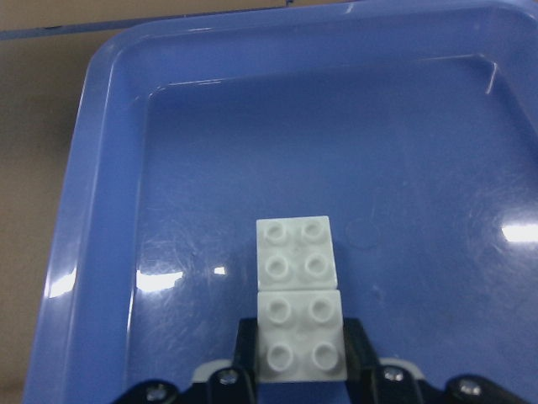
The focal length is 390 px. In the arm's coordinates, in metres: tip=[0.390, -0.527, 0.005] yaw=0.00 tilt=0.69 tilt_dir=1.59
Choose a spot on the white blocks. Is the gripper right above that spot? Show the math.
White blocks: pixel (296, 295)
Where the gripper would land: (299, 342)
Gap right in the image ≈ -0.001 m
Gap up in the image ≈ 0.013 m
Image right, in the arm's axes = (cos(yaw), sin(yaw)) = (cos(0.00), sin(0.00)) = (1.000, 0.000)
Image up, in the arm's axes = (-sin(yaw), cos(yaw)) = (0.000, 1.000)
Move = gap right · image right + gap up · image up = -0.001 · (1.000, 0.000) + 0.013 · (0.000, 1.000) = (-0.001, 0.013) m
Target = tip + move = (0.390, -0.527) + (-0.001, 0.013) = (0.389, -0.514) m
Length of the move = √((-0.001)² + 0.013²) = 0.013 m
Lined up (within 0.02 m)? 0.013 < 0.02, so yes
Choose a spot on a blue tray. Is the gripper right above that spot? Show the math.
Blue tray: pixel (101, 210)
Where the gripper would land: (299, 342)
Gap right in the image ≈ -0.087 m
Gap up in the image ≈ 0.055 m
Image right, in the arm's axes = (cos(yaw), sin(yaw)) = (cos(0.00), sin(0.00)) = (1.000, 0.000)
Image up, in the arm's axes = (-sin(yaw), cos(yaw)) = (0.000, 1.000)
Move = gap right · image right + gap up · image up = -0.087 · (1.000, 0.000) + 0.055 · (0.000, 1.000) = (-0.087, 0.055) m
Target = tip + move = (0.390, -0.527) + (-0.087, 0.055) = (0.303, -0.472) m
Length of the move = √((-0.087)² + 0.055²) = 0.103 m
Lined up (within 0.02 m)? 0.103 ≥ 0.02, so no
